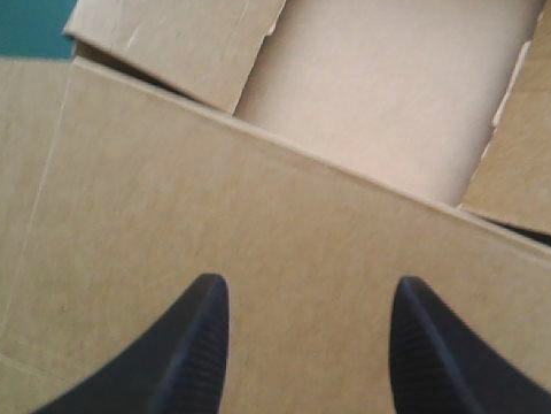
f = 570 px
Which is the closer of the two, the point at column 216, row 374 or the point at column 180, row 365?
Answer:
The point at column 180, row 365
Distance of the point at column 146, row 403 from the lens?
Answer:
75 mm
I want to know how far the point at column 410, row 358 is from the camera.
Answer:
103 mm
